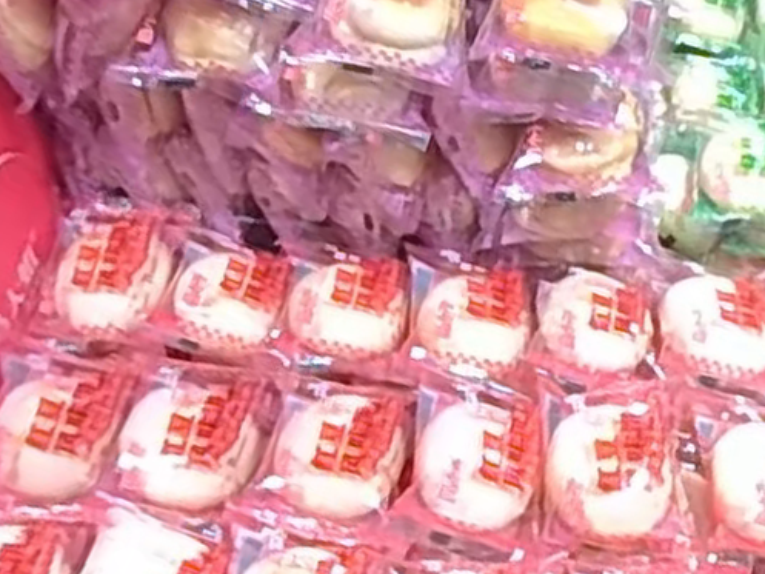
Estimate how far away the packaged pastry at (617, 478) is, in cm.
46.9
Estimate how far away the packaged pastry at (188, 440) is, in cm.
48.3
